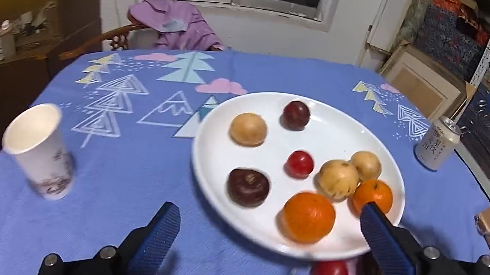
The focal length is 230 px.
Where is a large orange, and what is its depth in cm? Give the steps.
Position in the image: (308, 216)
Edge pixels: (292, 241), (322, 195)
Span in pixels = √((322 − 292)² + (241 − 195)²) = 55 px
Physical span ≈ 4.7 cm
Distance = focal length × physical span ÷ span in pixels = 230 × 4.7 ÷ 55 = 19.7 cm
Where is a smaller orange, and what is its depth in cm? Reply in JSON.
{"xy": [373, 195], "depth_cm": 21.8}
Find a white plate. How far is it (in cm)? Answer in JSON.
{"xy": [333, 135], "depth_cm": 34.2}
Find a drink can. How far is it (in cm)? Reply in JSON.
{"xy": [436, 144], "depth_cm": 32.6}
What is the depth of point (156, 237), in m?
0.083
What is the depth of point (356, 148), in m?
0.326
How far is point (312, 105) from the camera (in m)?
0.355
